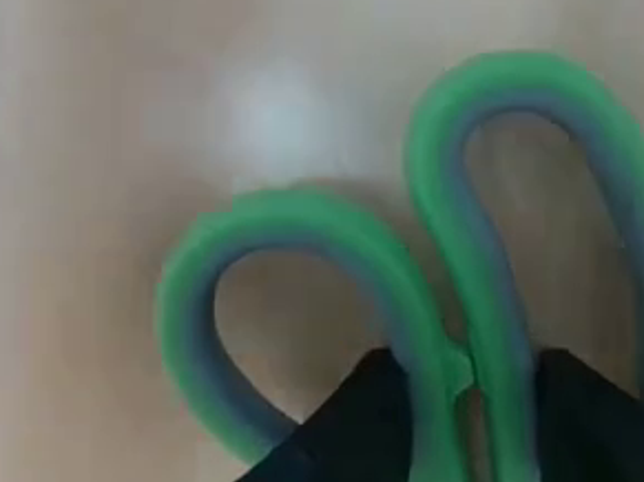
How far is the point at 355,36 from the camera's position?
0.339ft

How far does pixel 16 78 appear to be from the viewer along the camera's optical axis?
11.5 centimetres

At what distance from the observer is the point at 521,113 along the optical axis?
101mm

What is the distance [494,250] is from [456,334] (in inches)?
0.60

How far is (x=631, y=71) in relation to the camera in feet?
0.315

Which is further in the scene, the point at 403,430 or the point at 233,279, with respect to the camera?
the point at 233,279

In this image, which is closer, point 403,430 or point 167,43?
point 403,430

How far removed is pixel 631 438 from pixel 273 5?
0.246 feet

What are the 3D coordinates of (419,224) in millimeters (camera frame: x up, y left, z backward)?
(2, -15, -107)

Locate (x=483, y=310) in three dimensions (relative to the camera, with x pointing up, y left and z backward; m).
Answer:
(-0.010, -0.024, -0.102)

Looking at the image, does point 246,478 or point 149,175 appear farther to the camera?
point 149,175

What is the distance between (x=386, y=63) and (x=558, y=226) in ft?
0.114

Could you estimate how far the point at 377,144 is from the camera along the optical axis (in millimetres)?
105

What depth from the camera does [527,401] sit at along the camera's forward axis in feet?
0.339

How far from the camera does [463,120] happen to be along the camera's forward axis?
98 millimetres

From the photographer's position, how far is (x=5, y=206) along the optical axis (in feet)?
0.392

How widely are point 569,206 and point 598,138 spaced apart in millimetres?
11

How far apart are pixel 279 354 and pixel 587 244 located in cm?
5.1

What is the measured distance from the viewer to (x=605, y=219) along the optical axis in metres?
0.101

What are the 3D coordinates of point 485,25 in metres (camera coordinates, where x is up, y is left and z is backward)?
(0.030, -0.023, -0.099)
